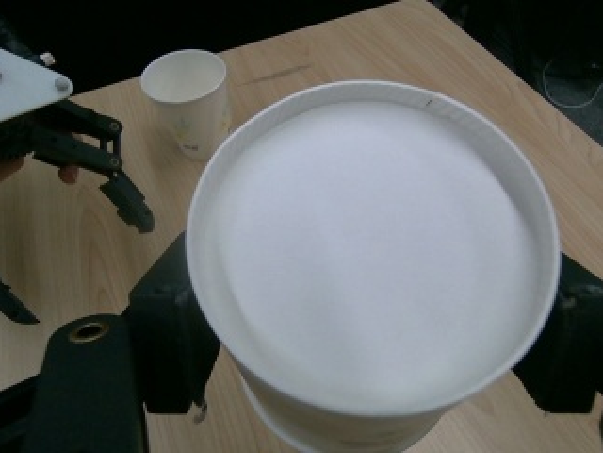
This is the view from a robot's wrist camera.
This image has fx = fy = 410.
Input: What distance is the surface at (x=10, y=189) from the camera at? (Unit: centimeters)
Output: Around 40.1 cm
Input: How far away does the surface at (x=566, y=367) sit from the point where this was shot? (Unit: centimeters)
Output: Around 6.9 cm
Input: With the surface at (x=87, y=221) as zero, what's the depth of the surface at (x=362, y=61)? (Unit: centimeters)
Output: Around 10.3 cm
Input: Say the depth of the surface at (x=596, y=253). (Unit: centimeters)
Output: Around 32.3 cm
